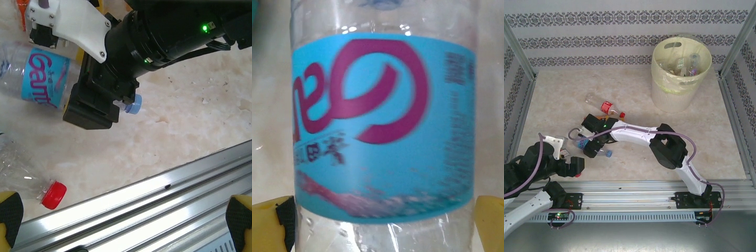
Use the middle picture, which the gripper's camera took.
From the viewpoint of this photo, the blue label near 384,131 is 5.2 cm away.
The picture puts the spot at 278,225 at a depth of 7.7 cm.
The camera sees the spot at 412,181 at a depth of 5.3 cm.
In terms of distance to the camera, between the spot at 316,184 and the spot at 294,242 the larger belongs to the spot at 294,242.
The spot at 257,123 has a depth from the camera of 13.5 cm.
